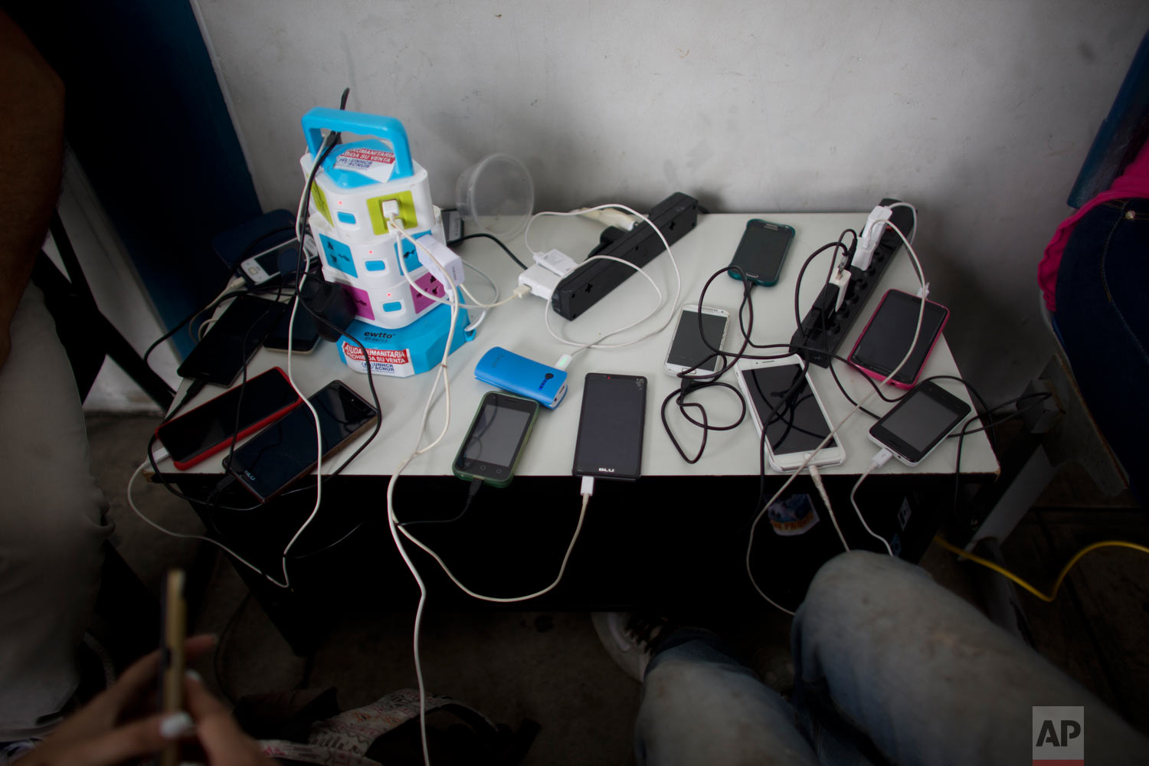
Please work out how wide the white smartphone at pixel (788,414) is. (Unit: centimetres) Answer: 7.2
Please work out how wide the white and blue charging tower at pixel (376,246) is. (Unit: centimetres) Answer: 12.6
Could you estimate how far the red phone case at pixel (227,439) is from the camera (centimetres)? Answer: 71.2
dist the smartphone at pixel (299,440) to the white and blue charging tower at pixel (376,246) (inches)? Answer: 8.3
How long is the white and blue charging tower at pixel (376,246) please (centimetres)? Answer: 28.0
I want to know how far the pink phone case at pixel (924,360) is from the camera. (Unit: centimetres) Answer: 78.1
